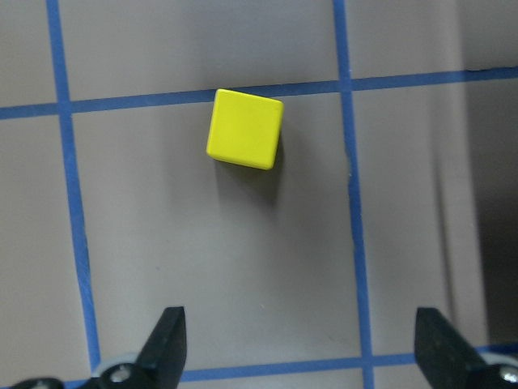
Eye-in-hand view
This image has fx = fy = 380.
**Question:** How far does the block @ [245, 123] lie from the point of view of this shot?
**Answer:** 11in

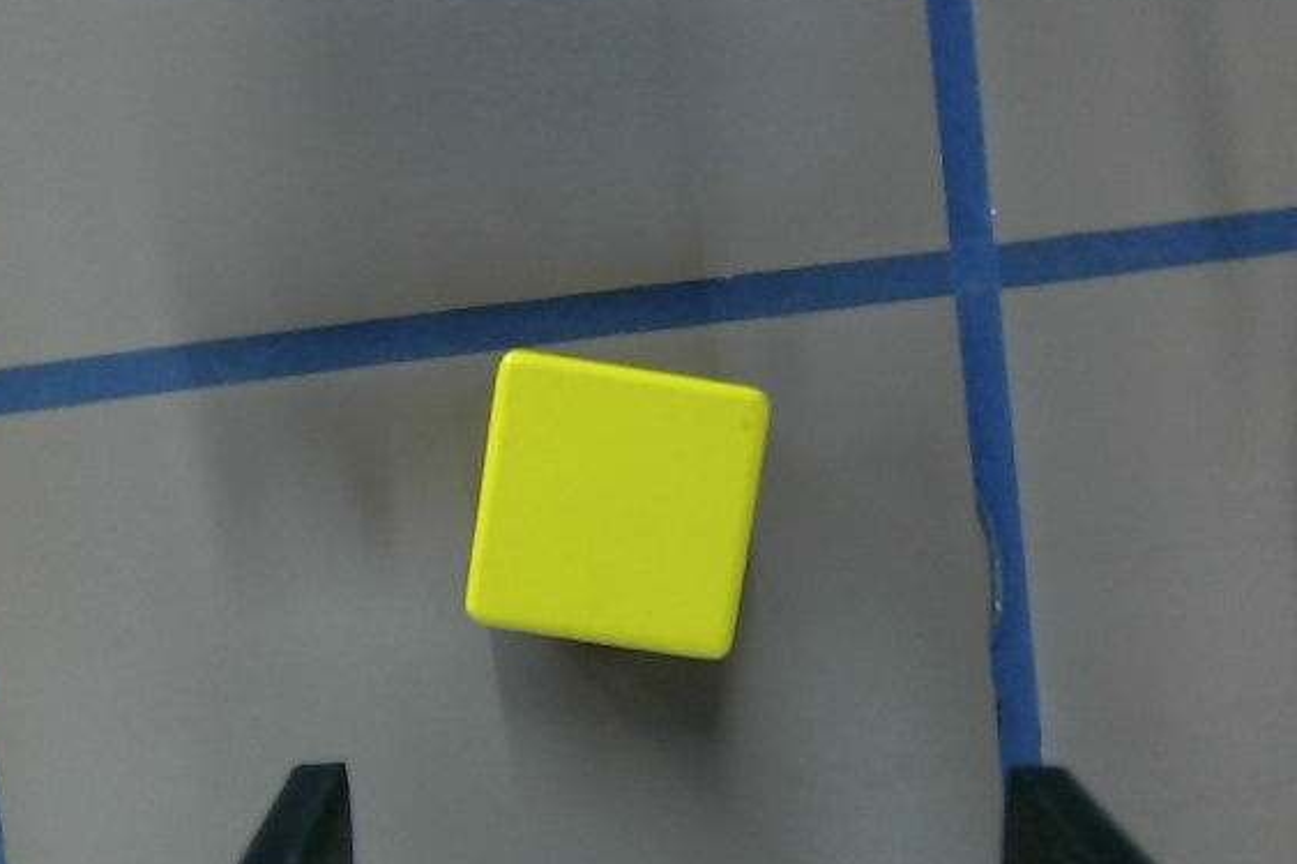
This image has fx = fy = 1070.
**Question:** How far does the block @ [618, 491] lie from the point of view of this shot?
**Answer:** 7in

